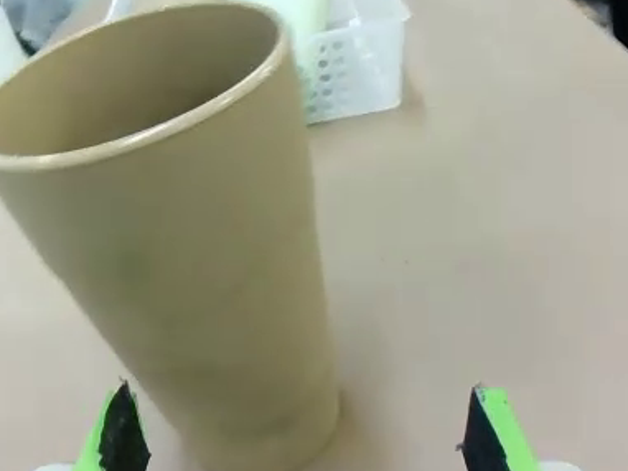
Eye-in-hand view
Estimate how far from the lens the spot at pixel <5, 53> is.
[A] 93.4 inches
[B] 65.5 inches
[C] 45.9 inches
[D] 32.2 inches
D
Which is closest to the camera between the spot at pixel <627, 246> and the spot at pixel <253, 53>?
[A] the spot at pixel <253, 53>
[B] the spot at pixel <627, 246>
A
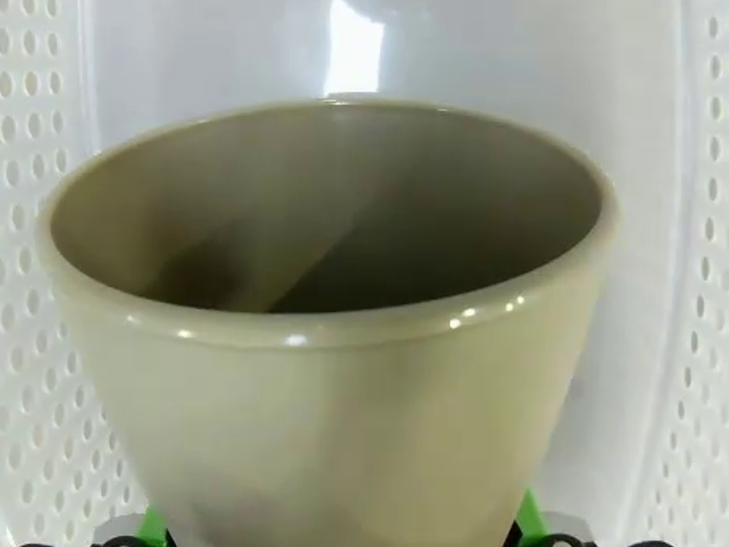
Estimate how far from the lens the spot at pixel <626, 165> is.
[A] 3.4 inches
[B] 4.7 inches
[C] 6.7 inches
C
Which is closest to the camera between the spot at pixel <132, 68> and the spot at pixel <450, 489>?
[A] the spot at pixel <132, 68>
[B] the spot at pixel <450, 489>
B
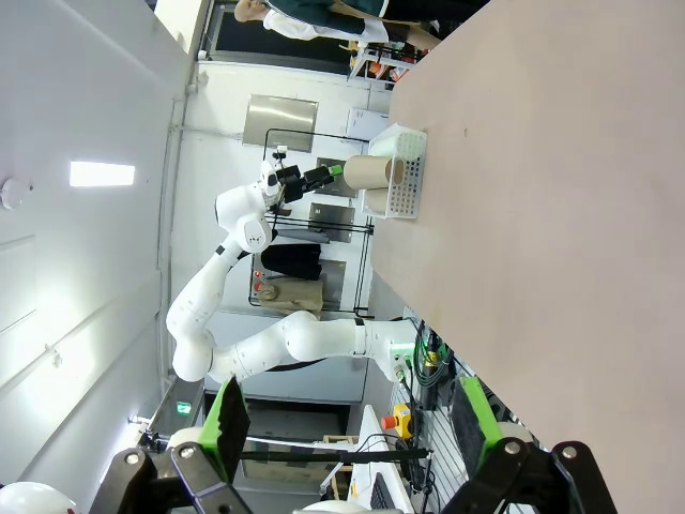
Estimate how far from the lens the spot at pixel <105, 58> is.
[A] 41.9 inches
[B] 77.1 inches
B
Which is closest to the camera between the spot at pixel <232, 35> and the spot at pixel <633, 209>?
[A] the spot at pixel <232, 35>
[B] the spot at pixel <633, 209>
B
